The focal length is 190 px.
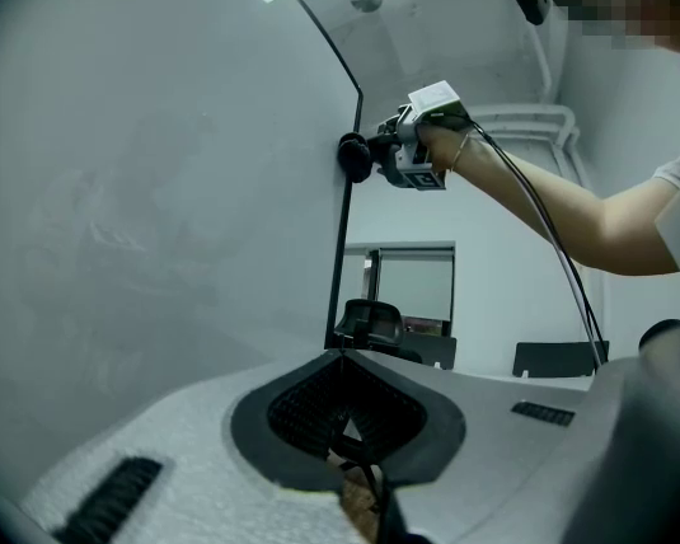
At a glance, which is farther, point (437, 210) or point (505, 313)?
point (437, 210)

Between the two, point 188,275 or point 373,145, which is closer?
point 188,275

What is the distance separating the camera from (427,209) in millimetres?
1655

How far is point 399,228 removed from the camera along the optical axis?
1.764m

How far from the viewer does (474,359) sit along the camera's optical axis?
1259mm

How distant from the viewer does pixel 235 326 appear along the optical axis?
0.546 feet

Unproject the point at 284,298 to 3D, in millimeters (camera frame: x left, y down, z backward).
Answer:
(66, 31, -221)

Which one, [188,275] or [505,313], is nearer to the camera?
[188,275]

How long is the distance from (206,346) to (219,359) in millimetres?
19

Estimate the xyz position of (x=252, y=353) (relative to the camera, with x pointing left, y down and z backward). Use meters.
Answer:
(0.091, 0.086, -0.183)

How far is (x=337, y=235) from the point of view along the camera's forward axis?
0.322 meters

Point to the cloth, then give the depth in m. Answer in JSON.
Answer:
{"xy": [353, 158], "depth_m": 0.302}

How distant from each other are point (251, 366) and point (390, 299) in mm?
1764

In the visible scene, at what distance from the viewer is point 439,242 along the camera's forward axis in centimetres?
157.1

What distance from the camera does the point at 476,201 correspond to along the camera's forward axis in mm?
1441

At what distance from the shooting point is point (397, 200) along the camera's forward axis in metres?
1.814

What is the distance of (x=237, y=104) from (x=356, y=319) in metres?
0.861

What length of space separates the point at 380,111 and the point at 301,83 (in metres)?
2.266
